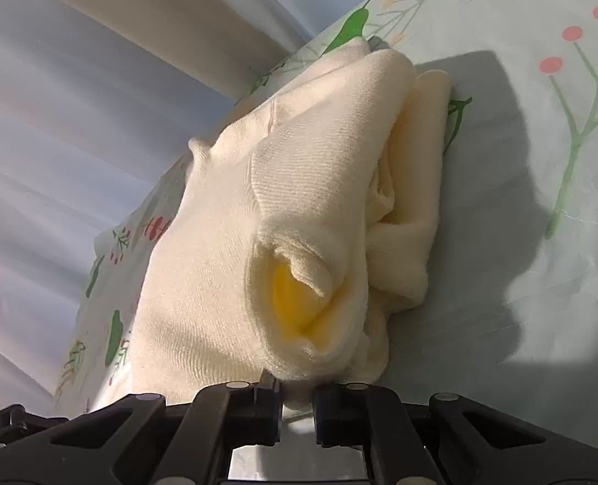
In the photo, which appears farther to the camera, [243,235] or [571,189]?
[243,235]

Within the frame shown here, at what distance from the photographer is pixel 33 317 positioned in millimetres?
784

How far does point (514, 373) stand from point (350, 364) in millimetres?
52

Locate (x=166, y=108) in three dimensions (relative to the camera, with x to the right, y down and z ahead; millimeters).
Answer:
(-178, -184, 518)

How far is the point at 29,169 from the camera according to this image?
0.588 metres

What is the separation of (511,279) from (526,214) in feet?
0.086

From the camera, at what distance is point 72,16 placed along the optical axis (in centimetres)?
38.7

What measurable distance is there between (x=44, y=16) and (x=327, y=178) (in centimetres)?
47.6

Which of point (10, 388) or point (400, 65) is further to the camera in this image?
point (10, 388)

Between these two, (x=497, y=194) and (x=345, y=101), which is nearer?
(x=497, y=194)

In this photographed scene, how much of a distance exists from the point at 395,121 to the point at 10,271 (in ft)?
2.774

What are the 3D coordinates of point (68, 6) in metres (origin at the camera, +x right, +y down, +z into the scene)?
(-0.272, -0.287, 0.375)

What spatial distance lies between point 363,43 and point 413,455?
11.49 inches

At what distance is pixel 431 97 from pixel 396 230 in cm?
7.9

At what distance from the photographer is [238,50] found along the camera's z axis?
1.489ft

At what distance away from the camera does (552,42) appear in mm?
155

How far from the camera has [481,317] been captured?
128mm

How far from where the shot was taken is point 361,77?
182mm

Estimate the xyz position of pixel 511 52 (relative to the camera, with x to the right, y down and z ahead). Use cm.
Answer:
(10.6, -9.8, 17.2)

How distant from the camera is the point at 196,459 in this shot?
6.2 centimetres

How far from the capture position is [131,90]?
0.489 m

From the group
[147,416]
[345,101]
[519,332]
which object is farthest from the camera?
[345,101]

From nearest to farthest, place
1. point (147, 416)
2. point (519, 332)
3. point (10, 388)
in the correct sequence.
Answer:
point (147, 416), point (519, 332), point (10, 388)
